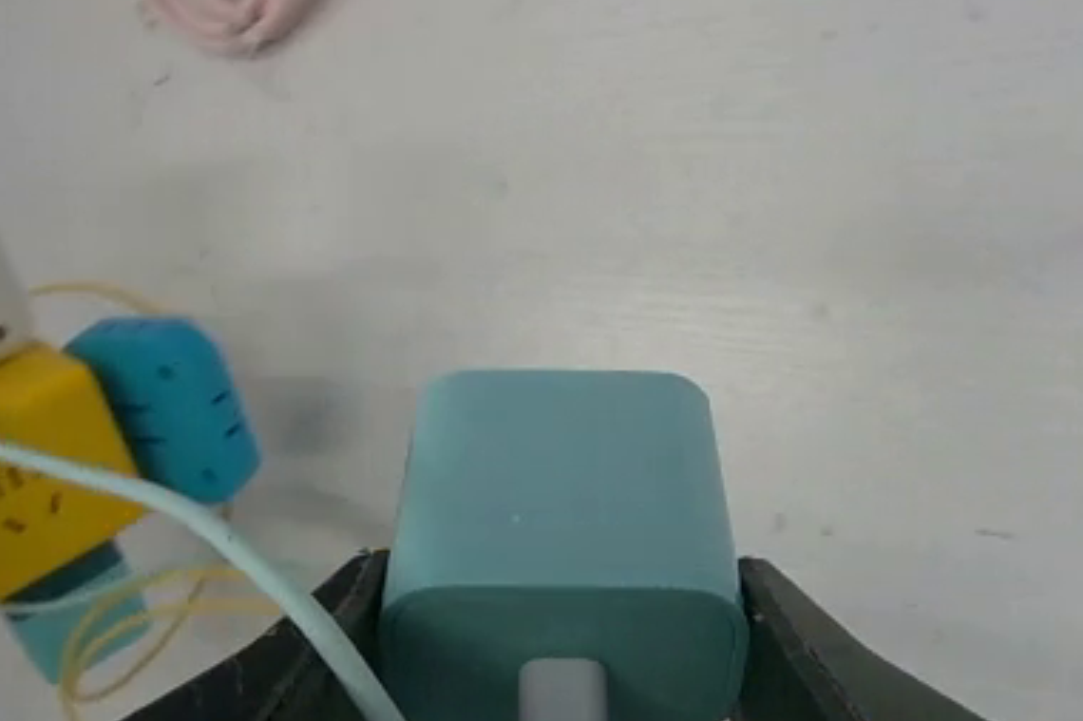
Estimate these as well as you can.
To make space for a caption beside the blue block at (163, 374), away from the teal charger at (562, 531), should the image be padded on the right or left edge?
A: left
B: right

A

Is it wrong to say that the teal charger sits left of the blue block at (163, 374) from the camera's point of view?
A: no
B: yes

B

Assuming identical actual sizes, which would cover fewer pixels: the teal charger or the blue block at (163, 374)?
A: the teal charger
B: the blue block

B

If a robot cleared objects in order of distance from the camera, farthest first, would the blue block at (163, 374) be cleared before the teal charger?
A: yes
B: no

A

